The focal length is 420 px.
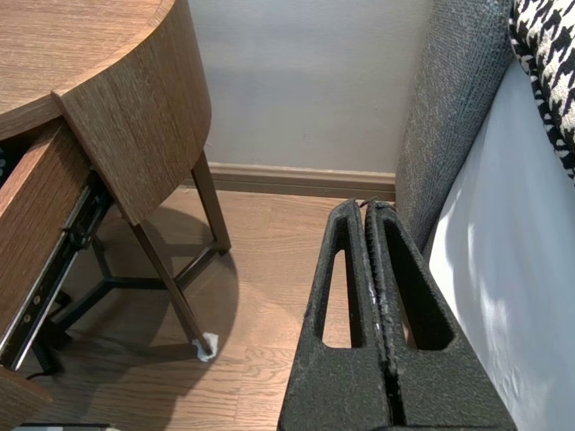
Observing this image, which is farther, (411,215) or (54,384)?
(54,384)

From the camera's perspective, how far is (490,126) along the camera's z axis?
0.316m

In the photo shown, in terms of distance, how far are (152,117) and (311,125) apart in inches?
18.63

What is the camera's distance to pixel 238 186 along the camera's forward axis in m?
1.044

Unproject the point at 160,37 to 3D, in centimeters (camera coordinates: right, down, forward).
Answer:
(-9.6, -13.5, 32.7)

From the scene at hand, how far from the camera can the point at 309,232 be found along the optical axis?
1.049 meters

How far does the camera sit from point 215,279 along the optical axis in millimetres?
990

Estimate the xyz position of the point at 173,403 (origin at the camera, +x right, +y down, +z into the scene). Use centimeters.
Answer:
(-21.5, 35.8, 81.2)

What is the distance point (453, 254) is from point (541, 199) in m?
0.168

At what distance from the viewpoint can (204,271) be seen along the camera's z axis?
3.307 feet

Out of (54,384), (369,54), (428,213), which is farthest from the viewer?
(54,384)

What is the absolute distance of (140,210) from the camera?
1.333 ft

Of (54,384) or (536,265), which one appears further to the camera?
(54,384)

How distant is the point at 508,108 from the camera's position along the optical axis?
28.0 centimetres

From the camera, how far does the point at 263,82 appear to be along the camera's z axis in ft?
2.416

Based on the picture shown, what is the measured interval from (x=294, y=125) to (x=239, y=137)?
5.30 inches

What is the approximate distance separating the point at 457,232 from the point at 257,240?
0.712m

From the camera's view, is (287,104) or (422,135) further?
(287,104)

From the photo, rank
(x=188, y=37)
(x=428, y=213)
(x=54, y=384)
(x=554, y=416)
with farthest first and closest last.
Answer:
1. (x=54, y=384)
2. (x=428, y=213)
3. (x=188, y=37)
4. (x=554, y=416)

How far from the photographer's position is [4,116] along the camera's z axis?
0.277m

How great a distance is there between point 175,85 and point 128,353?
27.34 inches

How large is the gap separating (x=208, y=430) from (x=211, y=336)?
0.185m

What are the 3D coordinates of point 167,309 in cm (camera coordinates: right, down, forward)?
(-26.4, 20.6, 94.6)
